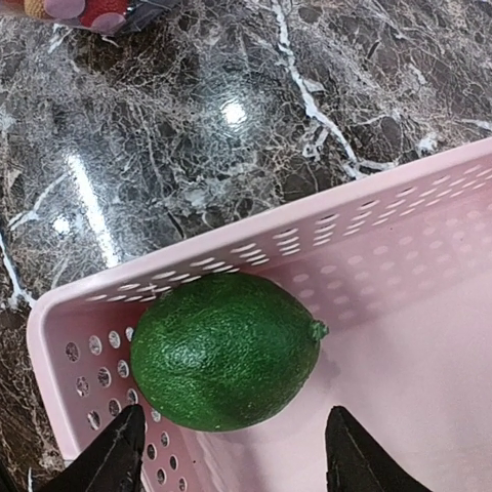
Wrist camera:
Query: Distance of the green fruit near (224, 353) from the lens?
Options: 28 cm | 18 cm | 44 cm | 12 cm
Result: 12 cm
Query: What's the grasp width for the green fruit near (224, 353)?
Options: 7 cm | 4 cm
Result: 7 cm
